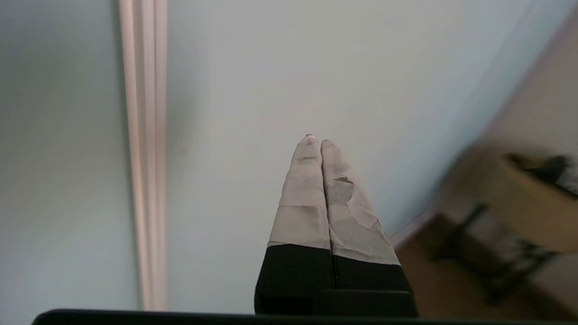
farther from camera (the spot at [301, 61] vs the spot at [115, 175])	the spot at [301, 61]
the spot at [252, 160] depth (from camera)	0.38 m
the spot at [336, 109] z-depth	0.45 m
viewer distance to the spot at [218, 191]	0.37 m
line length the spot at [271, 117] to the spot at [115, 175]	0.19 m
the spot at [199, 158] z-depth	0.33 m
